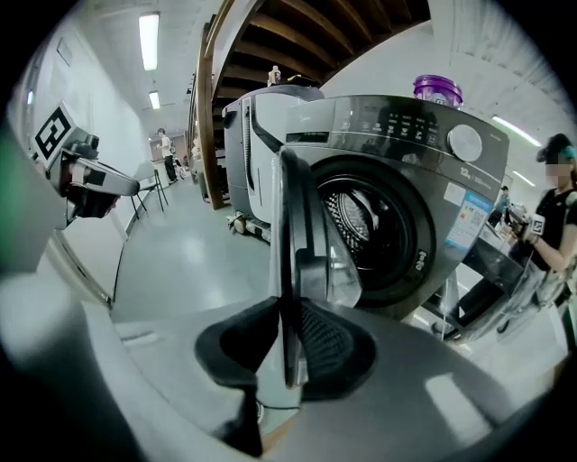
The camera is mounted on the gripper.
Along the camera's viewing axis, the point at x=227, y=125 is 749 mm out.
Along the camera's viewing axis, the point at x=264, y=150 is 679 mm out.
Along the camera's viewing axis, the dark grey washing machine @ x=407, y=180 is 210 mm out.
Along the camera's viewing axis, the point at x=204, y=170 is 1361 mm out.
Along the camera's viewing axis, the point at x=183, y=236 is 1201 mm out.
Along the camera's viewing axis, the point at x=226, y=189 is 1850 mm out.
